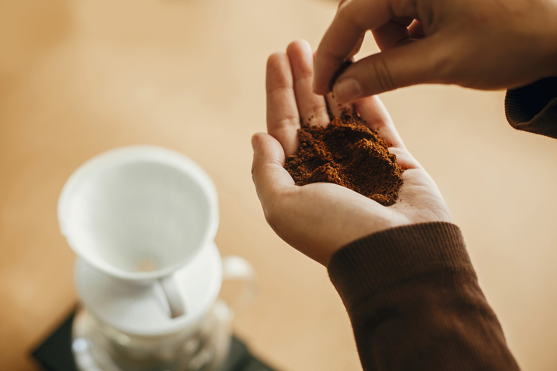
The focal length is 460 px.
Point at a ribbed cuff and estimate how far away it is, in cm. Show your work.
Pixel: (397, 258)
Opposite edges: (329, 276), (463, 241)
Span in pixels = √((463 − 329)² + (276 − 241)²) = 138 px
Physical span ≈ 7.4 cm
Distance from the camera = focal length × physical span / span in pixels = 460 × 7.4 / 138 = 24.7 cm
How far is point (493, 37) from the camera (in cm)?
24.2
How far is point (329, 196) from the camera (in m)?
0.269
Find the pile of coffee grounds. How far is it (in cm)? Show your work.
Pixel: (347, 158)
Opposite edges: (300, 142), (401, 177)
Span in pixels = √((401 − 300)² + (177 − 142)²) = 107 px
Physical span ≈ 7.1 cm
Distance from the camera = focal length × physical span / span in pixels = 460 × 7.1 / 107 = 30.5 cm
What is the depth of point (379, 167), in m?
0.301
